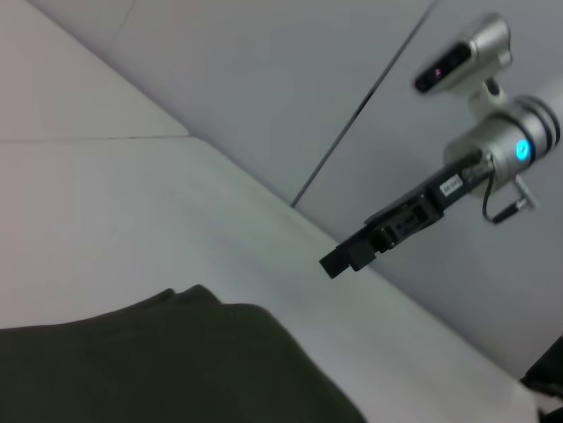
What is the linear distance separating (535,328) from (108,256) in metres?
0.575

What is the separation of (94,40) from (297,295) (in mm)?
550

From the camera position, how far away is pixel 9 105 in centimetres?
61.9

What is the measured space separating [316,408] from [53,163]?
0.324 meters

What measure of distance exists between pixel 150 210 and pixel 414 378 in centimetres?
31.6

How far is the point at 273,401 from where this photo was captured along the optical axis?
1.475 ft

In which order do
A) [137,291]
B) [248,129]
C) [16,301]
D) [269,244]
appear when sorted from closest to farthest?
1. [16,301]
2. [137,291]
3. [269,244]
4. [248,129]

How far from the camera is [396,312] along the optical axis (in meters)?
0.768

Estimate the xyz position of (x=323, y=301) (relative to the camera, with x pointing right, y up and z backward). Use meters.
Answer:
(0.046, -0.097, -0.666)

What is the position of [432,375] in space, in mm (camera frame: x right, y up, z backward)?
(160, -175, -666)

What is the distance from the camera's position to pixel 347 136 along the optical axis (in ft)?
2.750

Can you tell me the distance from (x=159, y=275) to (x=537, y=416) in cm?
50.7

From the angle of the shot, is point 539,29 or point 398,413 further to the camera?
point 539,29

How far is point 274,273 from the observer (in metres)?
0.653

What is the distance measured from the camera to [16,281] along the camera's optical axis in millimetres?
401

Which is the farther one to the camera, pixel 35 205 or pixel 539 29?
pixel 539 29

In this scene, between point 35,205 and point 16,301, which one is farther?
point 35,205

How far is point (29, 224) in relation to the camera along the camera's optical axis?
46.6cm

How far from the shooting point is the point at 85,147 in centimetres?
64.3

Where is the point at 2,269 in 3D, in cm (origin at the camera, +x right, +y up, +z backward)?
(-18.4, -3.8, -40.4)

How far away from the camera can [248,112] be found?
880 millimetres

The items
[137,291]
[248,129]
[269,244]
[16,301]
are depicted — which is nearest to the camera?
[16,301]

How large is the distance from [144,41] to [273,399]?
0.635m
